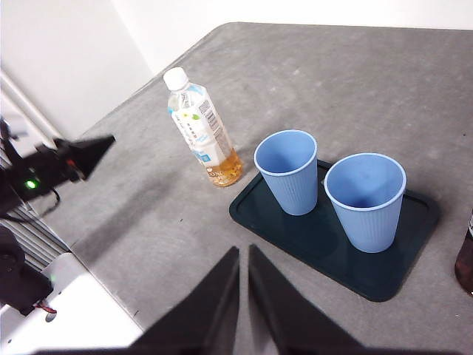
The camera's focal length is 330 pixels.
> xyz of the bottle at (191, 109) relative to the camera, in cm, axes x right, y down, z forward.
(-7.3, -9.5, 47.2)
